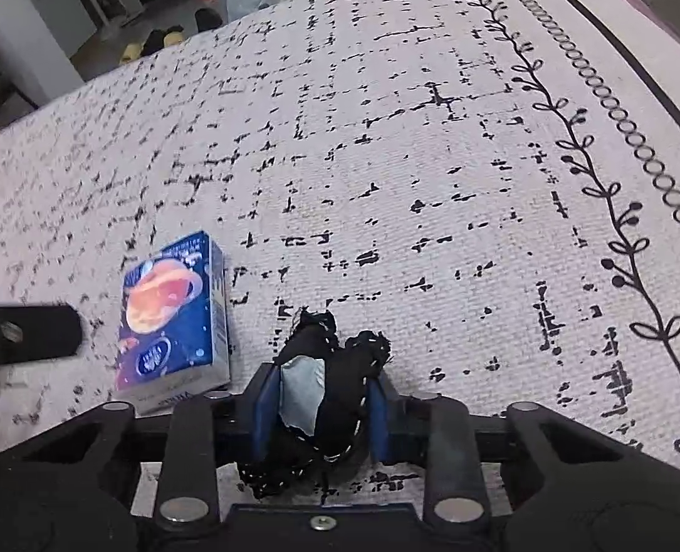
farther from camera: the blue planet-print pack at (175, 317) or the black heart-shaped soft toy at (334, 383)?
blue planet-print pack

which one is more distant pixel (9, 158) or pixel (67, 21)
pixel (67, 21)

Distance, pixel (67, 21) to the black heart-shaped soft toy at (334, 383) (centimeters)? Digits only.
321.1

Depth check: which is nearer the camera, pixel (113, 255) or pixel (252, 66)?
pixel (113, 255)

